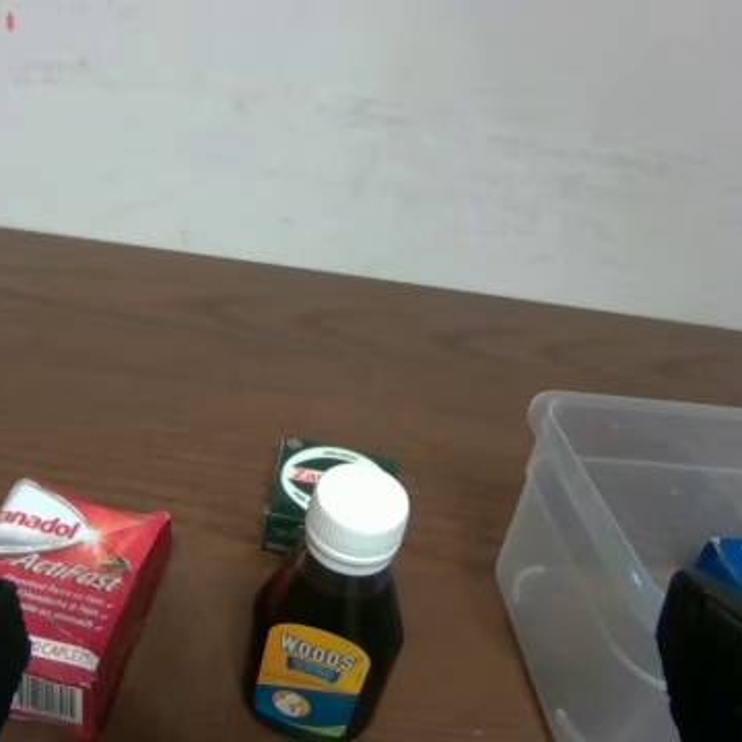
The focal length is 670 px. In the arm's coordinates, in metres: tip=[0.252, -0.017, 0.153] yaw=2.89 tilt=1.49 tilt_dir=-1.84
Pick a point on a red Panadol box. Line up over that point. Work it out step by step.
Red Panadol box: pixel (64, 604)
Where the gripper would land: below the picture
Gap right in the picture ≈ -0.068 m
Gap up in the picture ≈ 0.097 m
Picture right, in the arm's axes = (cos(yaw), sin(yaw)) = (cos(2.89), sin(2.89)) = (-0.969, 0.249)
Picture up, in the arm's axes = (-sin(yaw), cos(yaw)) = (-0.249, -0.969)
Move = gap right × picture right + gap up × picture up = -0.068 × (-0.969, 0.249) + 0.097 × (-0.249, -0.969) = (0.042, -0.111) m
New position = tip + move = (0.252, -0.017) + (0.042, -0.111) = (0.294, -0.128) m
Distance to move = √(0.042² + (-0.111)²) = 0.119 m
Lined up already (within 0.02 m)? 0.119 ≥ 0.02, so no
